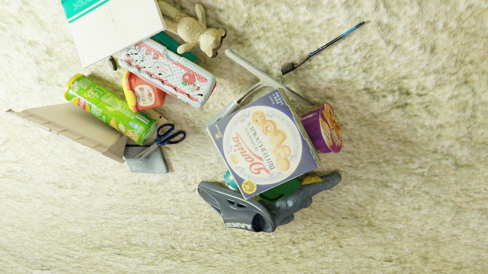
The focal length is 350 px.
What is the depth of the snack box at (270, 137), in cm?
73.9
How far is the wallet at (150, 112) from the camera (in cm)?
88.3
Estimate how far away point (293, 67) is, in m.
0.692
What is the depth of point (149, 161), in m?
0.971
